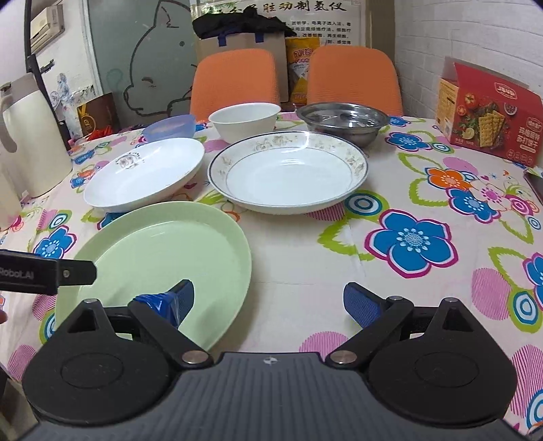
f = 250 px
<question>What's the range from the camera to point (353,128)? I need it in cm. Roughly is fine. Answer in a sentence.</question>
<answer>From where the picture was taken, point (353,128) is about 30 cm away.</answer>
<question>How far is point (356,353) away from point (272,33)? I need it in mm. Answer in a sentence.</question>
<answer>The direct distance between point (356,353) and point (272,33) works out to 1261 mm.</answer>
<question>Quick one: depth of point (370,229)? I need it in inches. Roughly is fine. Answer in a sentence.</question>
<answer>From the lens, point (370,229) is about 9 in away.</answer>
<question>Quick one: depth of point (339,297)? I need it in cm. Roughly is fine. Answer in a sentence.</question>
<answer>Point (339,297) has a depth from the camera of 17 cm.</answer>
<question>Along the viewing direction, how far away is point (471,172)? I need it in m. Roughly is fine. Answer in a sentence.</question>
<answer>Measured from the camera, point (471,172) is 0.28 m away.</answer>
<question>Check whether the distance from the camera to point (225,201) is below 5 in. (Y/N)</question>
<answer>N</answer>
